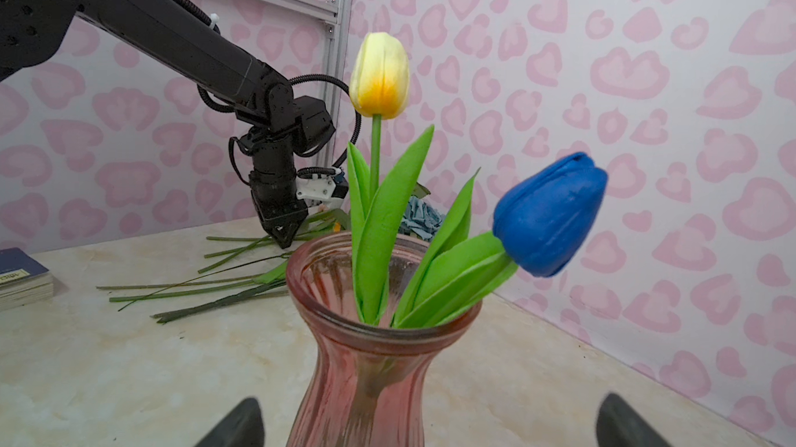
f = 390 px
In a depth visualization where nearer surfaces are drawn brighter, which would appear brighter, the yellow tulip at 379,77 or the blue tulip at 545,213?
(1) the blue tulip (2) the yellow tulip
(1)

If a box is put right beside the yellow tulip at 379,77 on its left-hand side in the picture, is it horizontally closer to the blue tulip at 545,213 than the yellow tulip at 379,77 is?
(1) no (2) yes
(1)

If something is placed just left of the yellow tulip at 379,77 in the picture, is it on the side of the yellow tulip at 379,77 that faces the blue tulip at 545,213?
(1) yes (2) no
(2)

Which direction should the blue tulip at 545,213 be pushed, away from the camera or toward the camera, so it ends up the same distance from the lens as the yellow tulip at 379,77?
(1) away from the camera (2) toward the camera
(1)

